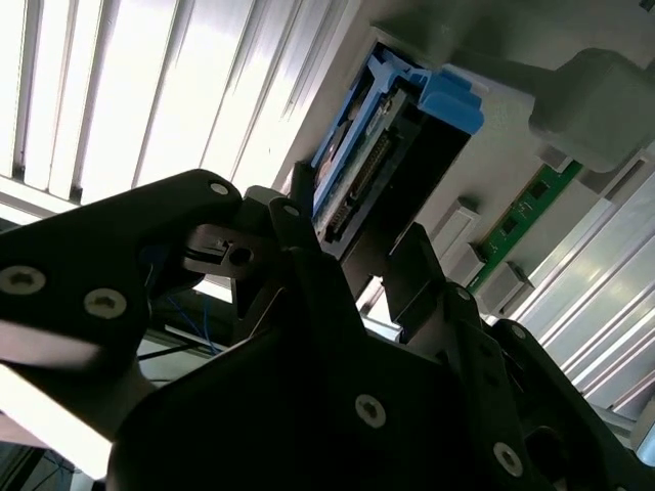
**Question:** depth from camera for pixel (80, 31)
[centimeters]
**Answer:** 23.9

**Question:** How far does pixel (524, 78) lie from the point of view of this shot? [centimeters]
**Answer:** 14.6

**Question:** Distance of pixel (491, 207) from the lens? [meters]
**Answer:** 0.284

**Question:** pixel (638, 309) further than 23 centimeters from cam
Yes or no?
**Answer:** Yes.

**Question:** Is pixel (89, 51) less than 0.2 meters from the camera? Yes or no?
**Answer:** No.

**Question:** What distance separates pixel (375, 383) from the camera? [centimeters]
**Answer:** 7.1

